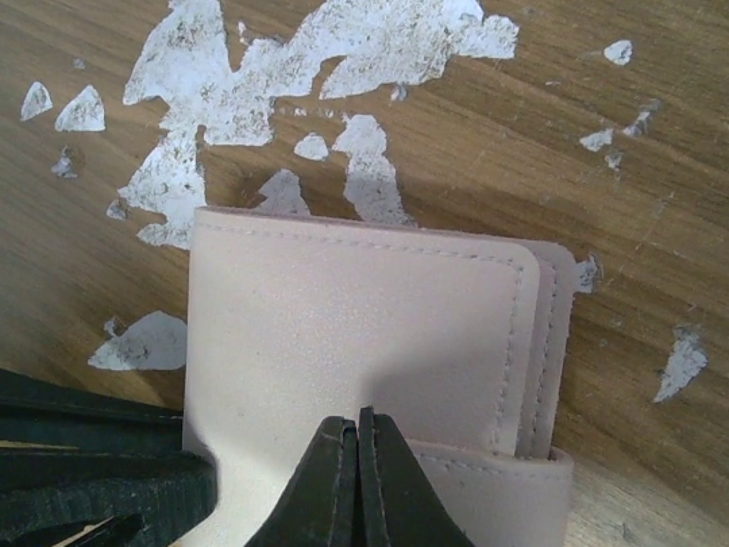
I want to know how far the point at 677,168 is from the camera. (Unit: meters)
0.095
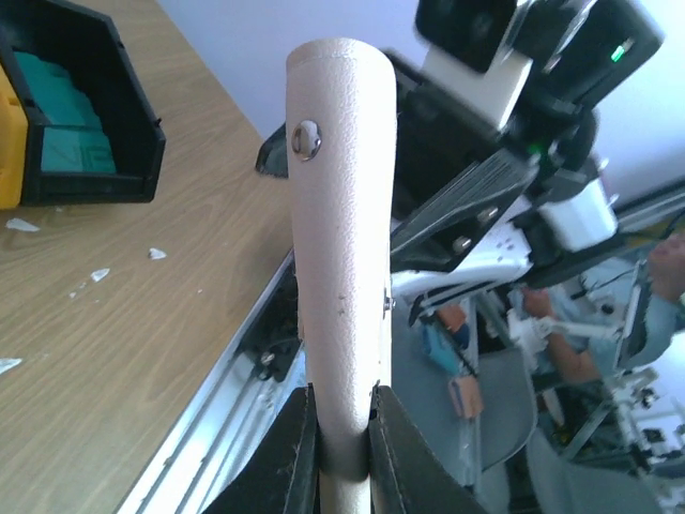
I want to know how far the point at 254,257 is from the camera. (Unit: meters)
0.562
